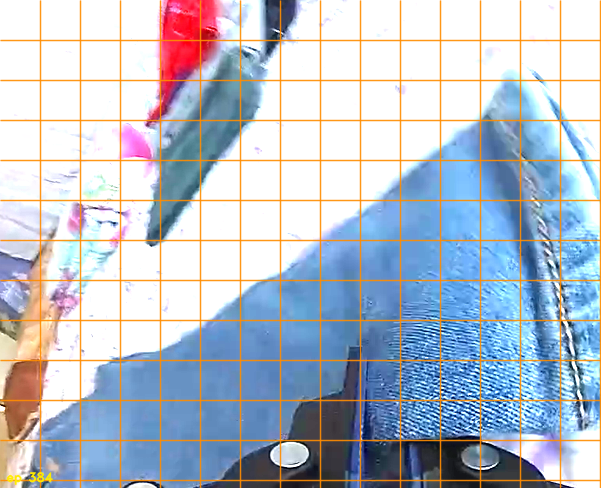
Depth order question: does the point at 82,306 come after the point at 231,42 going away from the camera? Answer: Yes
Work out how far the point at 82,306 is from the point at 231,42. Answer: Roughly 58.2 cm
